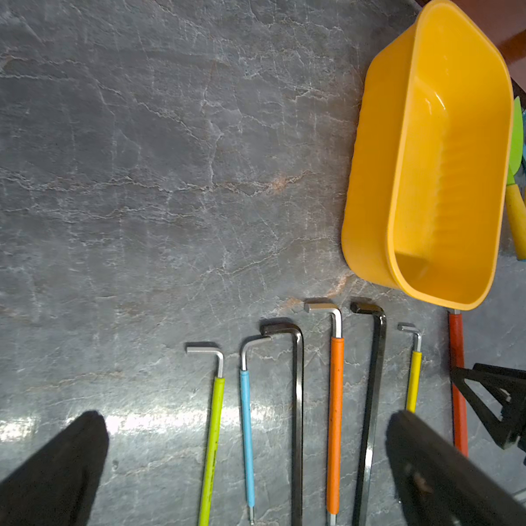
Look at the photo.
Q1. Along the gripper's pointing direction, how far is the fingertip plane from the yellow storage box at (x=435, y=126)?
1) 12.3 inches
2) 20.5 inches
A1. 1) 12.3 inches

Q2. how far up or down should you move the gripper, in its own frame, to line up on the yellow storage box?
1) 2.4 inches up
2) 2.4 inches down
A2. 1) 2.4 inches up

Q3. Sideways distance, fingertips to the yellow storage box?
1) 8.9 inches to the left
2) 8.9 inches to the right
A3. 2) 8.9 inches to the right

